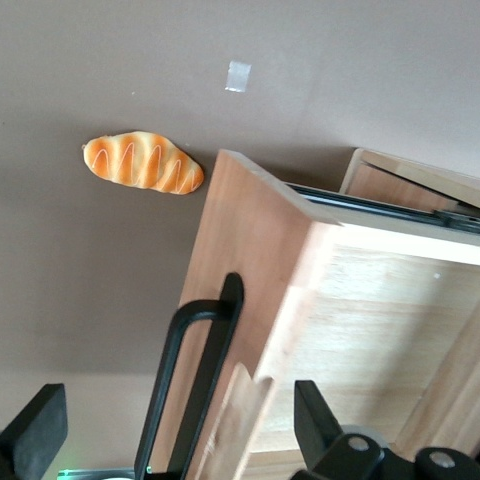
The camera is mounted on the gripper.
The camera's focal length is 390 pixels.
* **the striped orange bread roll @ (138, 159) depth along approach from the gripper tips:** 26.6 centimeters.
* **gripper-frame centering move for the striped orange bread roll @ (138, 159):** Left by 5.9 centimeters / up by 10.1 centimeters.
